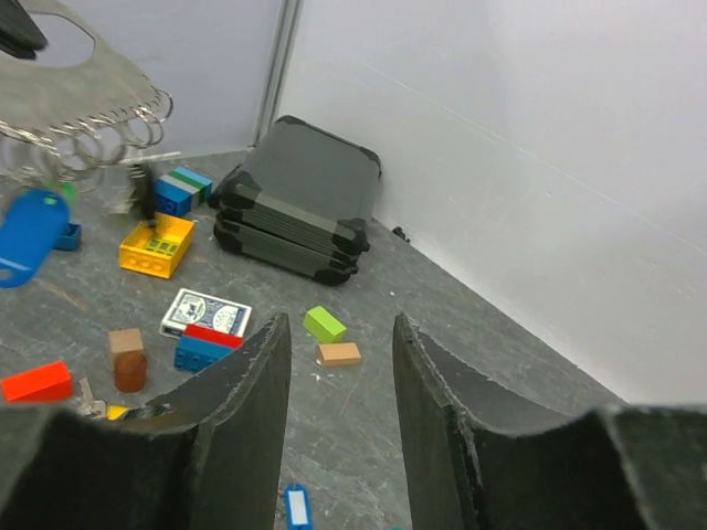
- distance between the surface at [253, 184] and the surface at [446, 308]: 0.35 m
- depth reading for the surface at [446, 308]: 0.76 m
- foreground pick, the surface at [419, 468] vs the surface at [253, 184]: the surface at [419, 468]
- depth of the surface at [66, 400]: 0.44 m
- the surface at [678, 272] depth: 0.65 m
- camera range to the surface at [414, 377]: 0.10 m
